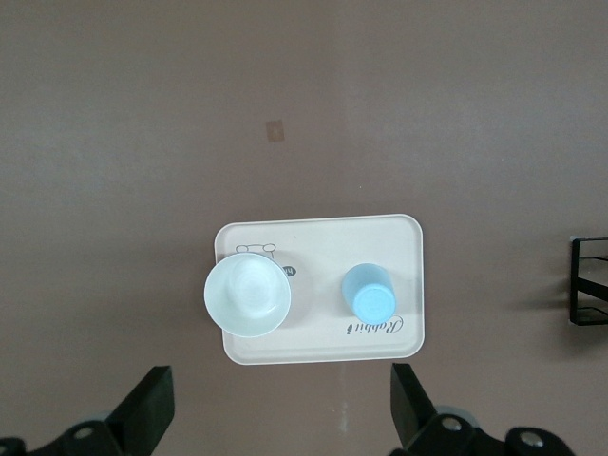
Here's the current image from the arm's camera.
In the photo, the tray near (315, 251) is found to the right of the gripper.
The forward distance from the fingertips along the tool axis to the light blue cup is 12 in.
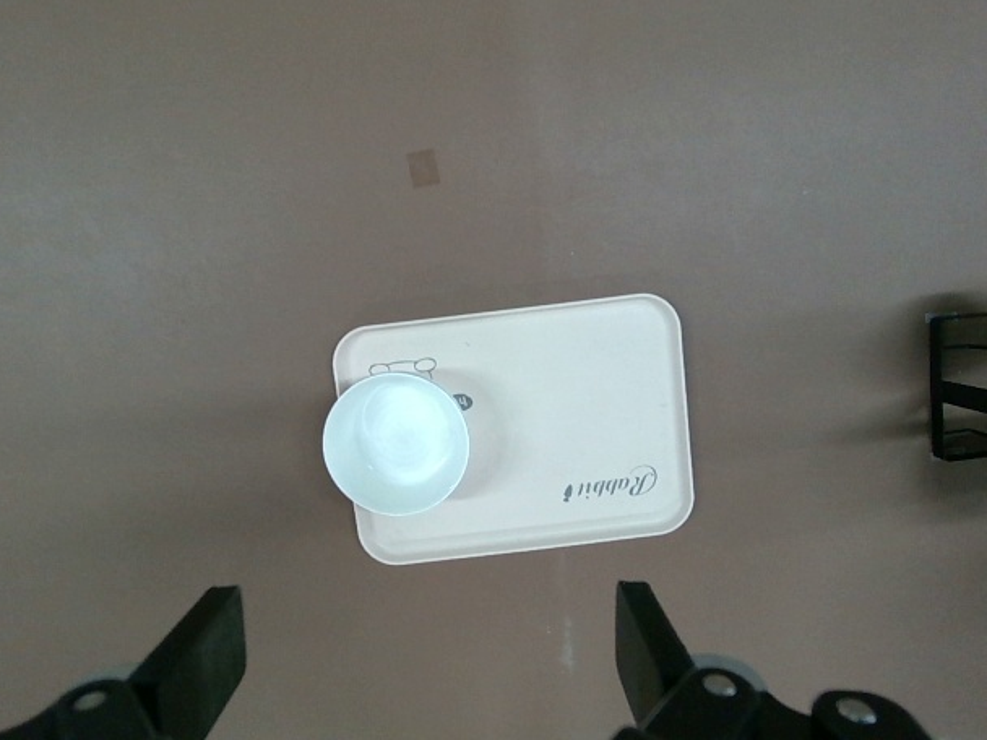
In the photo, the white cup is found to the left of the gripper.
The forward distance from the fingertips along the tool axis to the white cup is 15 in.
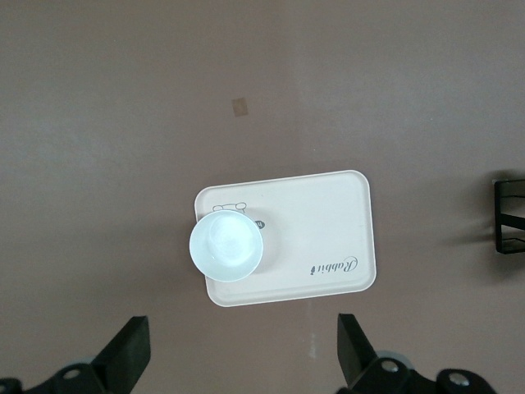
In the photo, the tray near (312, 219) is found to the right of the gripper.
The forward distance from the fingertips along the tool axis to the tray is 16 in.
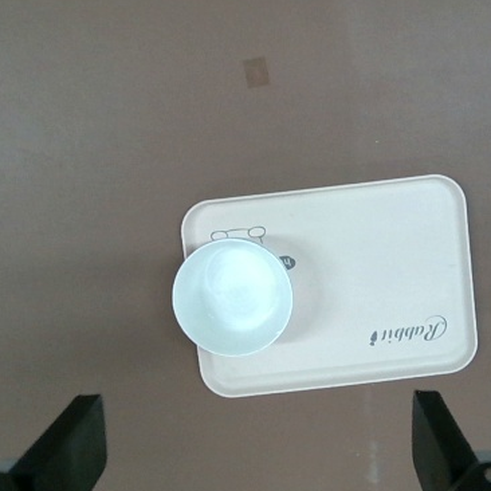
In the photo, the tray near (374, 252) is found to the right of the gripper.
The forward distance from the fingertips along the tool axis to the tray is 16 in.
